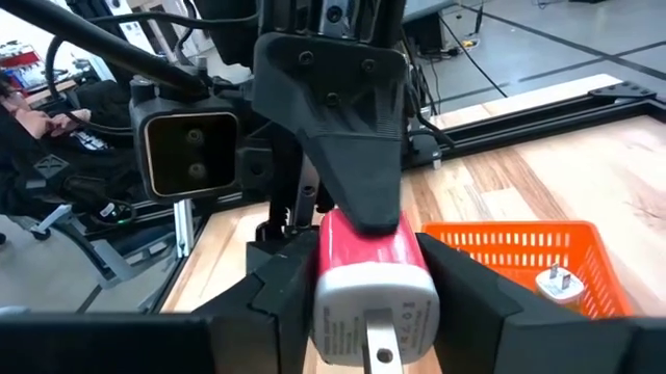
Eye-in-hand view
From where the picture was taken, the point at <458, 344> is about 74 millimetres away.
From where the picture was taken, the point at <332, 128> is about 112 millimetres away.
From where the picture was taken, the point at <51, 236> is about 2660 millimetres away.
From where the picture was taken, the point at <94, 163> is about 1299 millimetres away.
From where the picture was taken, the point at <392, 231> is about 89 millimetres away.
